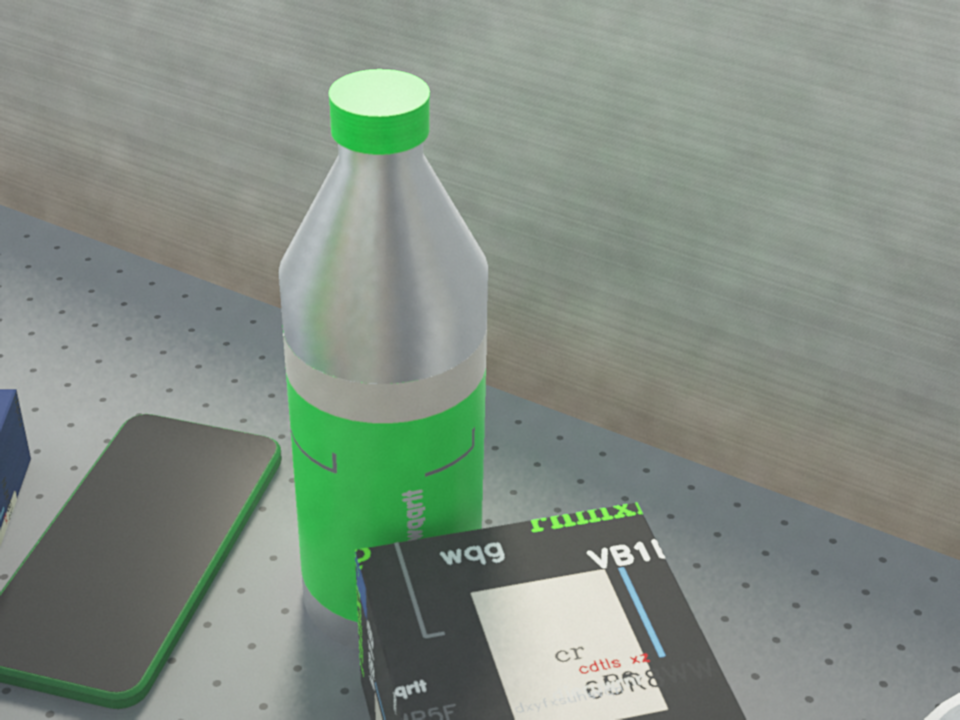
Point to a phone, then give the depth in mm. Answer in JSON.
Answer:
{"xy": [130, 559], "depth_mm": 580}

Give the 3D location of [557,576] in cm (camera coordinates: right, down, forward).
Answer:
(2.5, 7.1, 49.4)

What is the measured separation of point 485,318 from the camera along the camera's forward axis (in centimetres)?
49.8

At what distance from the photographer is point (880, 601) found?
58.0 centimetres

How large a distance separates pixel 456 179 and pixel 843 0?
214 mm

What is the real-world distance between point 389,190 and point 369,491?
107mm

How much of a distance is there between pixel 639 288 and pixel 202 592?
0.25m

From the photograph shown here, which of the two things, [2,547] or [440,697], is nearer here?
[440,697]

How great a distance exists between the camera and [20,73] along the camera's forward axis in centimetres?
84.2

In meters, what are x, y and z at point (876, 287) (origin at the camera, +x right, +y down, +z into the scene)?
(0.165, -0.030, 0.633)

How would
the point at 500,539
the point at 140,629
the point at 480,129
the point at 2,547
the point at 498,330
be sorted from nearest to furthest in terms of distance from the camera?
the point at 500,539 < the point at 140,629 < the point at 2,547 < the point at 480,129 < the point at 498,330

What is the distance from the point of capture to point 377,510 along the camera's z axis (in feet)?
1.68

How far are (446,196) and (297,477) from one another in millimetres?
118

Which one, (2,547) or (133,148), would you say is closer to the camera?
(2,547)

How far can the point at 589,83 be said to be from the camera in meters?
0.65

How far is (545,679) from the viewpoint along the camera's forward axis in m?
0.46

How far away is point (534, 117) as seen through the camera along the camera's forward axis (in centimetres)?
67.8

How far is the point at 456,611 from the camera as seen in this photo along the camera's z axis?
48.1 cm
